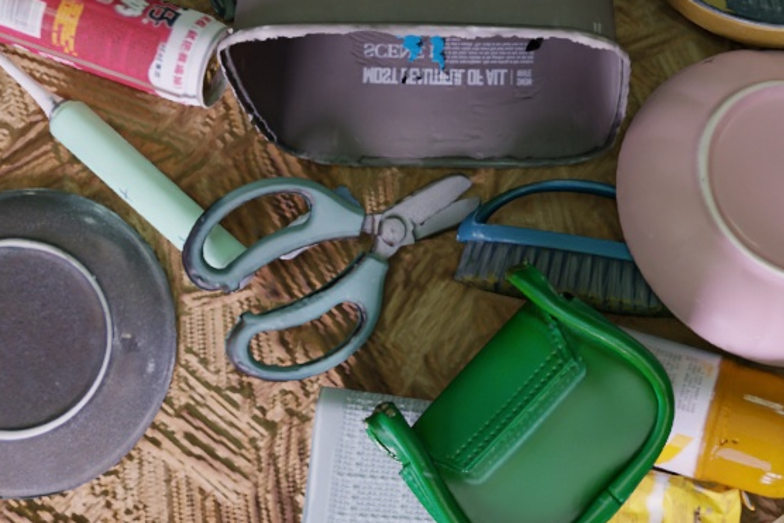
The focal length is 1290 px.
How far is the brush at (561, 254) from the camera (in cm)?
73.0
